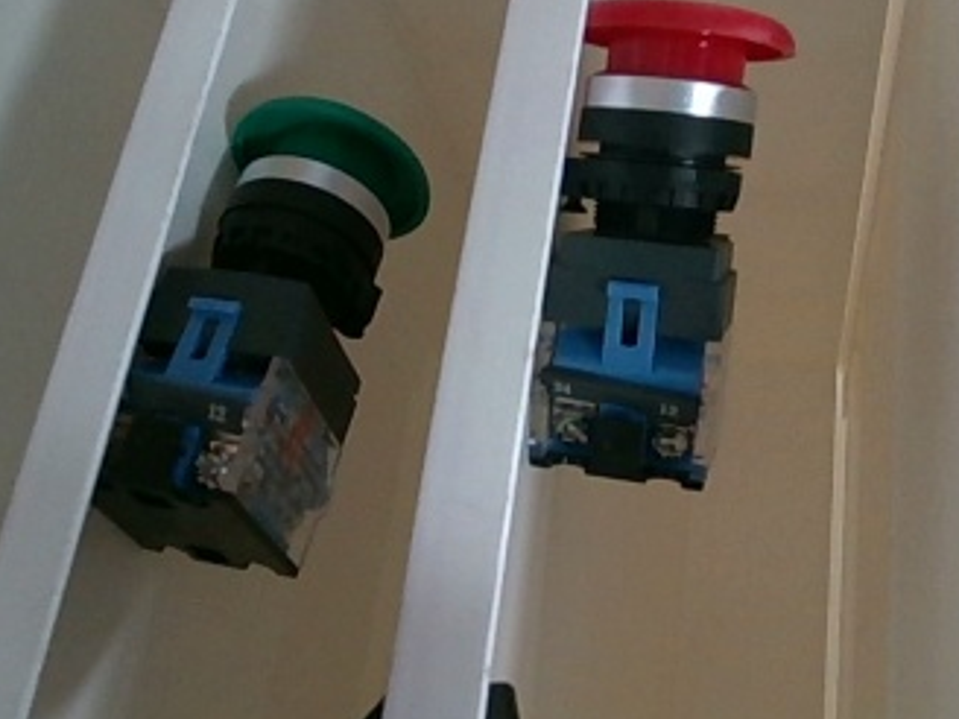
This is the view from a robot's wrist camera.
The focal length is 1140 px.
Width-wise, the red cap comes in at 0.012m.
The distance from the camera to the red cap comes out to 0.180m.
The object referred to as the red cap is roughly 0.034m long.
